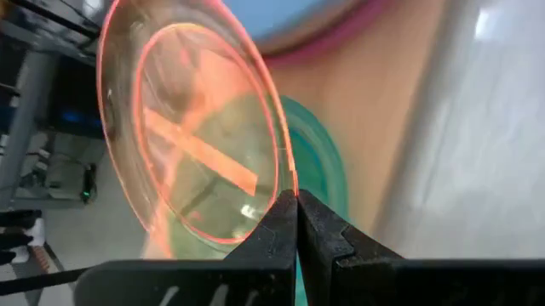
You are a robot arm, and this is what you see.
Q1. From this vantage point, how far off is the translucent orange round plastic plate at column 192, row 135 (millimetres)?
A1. 154 mm

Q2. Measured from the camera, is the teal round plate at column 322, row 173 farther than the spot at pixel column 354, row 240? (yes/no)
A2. Yes

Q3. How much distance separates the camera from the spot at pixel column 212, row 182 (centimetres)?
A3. 15.3 cm

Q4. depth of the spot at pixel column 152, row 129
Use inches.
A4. 6.5 in

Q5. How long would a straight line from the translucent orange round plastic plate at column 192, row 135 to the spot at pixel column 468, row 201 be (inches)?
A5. 6.9 in

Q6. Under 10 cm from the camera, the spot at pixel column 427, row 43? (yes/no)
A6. No

